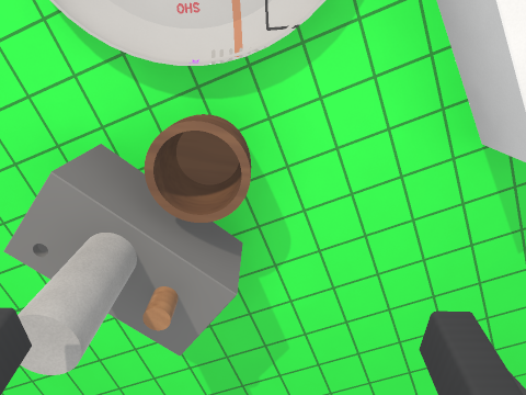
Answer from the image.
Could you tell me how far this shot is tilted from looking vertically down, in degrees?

21

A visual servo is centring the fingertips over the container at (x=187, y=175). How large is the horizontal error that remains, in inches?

1

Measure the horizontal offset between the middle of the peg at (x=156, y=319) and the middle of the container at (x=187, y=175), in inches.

2

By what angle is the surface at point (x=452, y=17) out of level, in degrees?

90

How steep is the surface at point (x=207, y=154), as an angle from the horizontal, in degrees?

0

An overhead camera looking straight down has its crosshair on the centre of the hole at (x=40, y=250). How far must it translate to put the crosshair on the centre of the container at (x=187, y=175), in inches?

3

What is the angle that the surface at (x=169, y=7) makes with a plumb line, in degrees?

90

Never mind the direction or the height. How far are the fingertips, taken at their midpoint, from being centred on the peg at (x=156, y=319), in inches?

2

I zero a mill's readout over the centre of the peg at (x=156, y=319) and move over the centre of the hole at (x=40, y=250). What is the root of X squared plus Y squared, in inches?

2

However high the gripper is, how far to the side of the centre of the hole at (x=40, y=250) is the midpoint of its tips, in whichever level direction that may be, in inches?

3

